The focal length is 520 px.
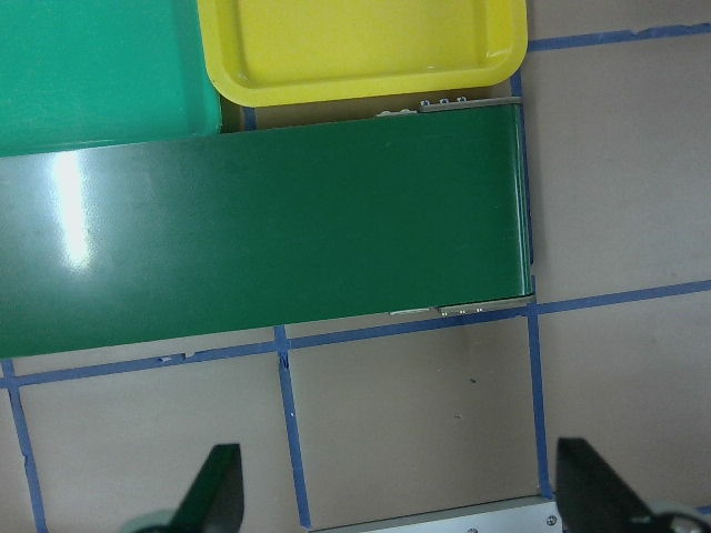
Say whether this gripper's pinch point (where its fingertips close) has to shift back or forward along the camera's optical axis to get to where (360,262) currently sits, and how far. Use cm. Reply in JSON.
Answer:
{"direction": "forward", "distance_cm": 24.0}

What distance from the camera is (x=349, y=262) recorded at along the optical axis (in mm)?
399

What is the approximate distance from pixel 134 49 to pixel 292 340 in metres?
0.282

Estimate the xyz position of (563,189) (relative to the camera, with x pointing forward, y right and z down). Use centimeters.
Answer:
(47.3, 18.9, -7.1)

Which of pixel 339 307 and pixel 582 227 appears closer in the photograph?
pixel 339 307

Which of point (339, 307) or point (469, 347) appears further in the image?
point (469, 347)

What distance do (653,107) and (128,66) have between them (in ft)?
1.522

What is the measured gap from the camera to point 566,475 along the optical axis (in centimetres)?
13.8

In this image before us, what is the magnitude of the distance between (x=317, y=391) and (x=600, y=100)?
370 mm

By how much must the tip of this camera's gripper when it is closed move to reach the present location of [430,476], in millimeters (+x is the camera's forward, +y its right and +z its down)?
(342, 59, 147)

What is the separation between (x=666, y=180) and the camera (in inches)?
18.88

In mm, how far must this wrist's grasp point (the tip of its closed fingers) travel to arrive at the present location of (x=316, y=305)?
246

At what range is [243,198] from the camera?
0.388m

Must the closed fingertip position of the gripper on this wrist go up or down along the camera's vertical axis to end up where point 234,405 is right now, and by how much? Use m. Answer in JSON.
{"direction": "down", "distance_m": 0.071}

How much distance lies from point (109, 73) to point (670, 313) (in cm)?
55.4

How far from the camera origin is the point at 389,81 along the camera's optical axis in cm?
42.4

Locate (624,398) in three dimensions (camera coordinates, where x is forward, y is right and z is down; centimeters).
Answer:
(50.6, 26.2, 12.9)

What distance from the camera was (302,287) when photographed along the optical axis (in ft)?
1.308

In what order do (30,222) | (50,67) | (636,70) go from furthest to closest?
(636,70)
(50,67)
(30,222)

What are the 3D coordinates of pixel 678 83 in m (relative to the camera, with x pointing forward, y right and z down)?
(0.468, 0.292, -0.167)

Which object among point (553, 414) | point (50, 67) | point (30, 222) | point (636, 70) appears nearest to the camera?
point (30, 222)

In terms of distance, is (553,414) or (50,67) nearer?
(50,67)

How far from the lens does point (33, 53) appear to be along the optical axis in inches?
16.72

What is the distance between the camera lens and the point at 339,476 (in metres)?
0.495

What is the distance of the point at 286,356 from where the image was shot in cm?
47.5

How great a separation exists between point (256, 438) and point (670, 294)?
0.418m

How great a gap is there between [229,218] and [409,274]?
0.144m
